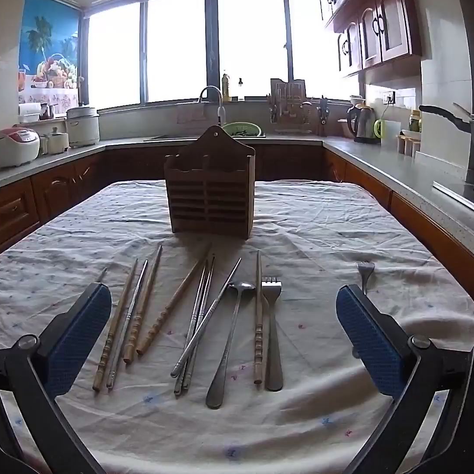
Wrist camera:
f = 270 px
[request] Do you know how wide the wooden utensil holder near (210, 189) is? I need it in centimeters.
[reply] 15.3 centimeters.
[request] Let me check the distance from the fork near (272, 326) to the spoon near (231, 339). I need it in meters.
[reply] 0.045 meters.
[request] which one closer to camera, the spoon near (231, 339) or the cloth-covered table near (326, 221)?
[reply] The spoon.
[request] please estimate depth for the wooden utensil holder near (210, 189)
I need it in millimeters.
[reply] 443 millimeters.
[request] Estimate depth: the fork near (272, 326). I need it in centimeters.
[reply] 25.2 centimeters.
